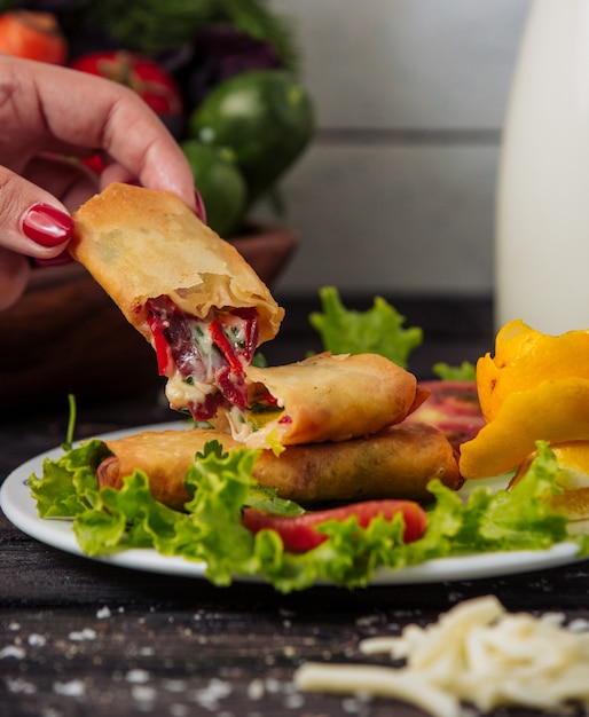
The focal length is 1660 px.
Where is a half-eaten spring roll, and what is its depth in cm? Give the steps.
Position in the image: (178, 291)
Edge pixels: (104, 190), (244, 403)
Size in the image = √((244 − 104)² + (403 − 190)²) = 255 px
Actual size ≈ 8.1 cm
Distance from the camera = focal length × actual size / size in the image = 1660 × 8.1 / 255 = 52.7 cm
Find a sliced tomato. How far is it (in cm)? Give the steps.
Position in the image: (309, 521)
Edge pixels: (248, 528), (424, 514)
Size in the image = √((424 − 248)² + (528 − 514)²) = 177 px
Actual size ≈ 4.7 cm
Distance from the camera = focal length × actual size / size in the image = 1660 × 4.7 / 177 = 44.1 cm
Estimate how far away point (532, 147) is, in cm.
65.3
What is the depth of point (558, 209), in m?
0.637
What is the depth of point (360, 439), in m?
0.501
